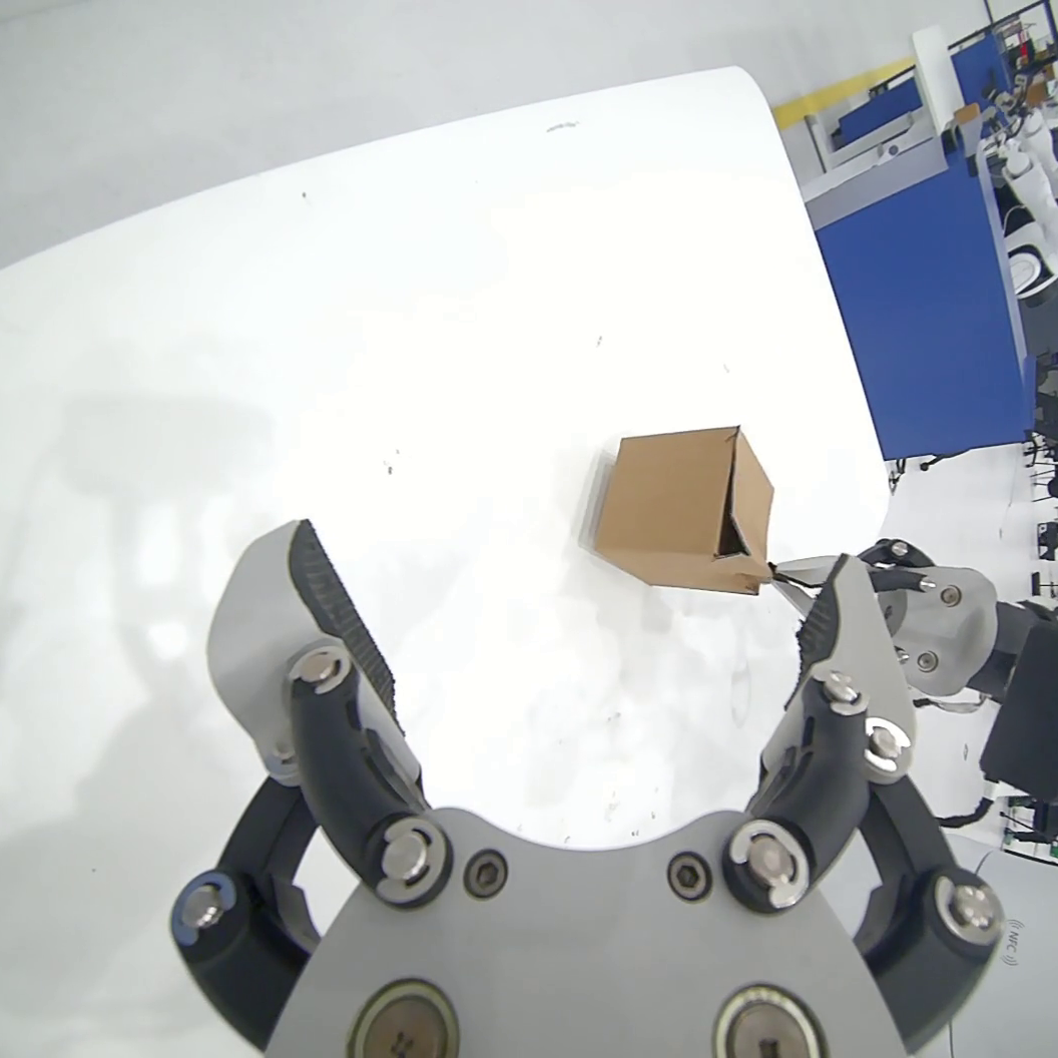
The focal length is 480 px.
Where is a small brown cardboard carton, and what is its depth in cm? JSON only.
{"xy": [685, 512], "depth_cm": 28.1}
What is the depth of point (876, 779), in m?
0.08
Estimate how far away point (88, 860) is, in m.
0.16
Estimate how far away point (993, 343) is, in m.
0.94
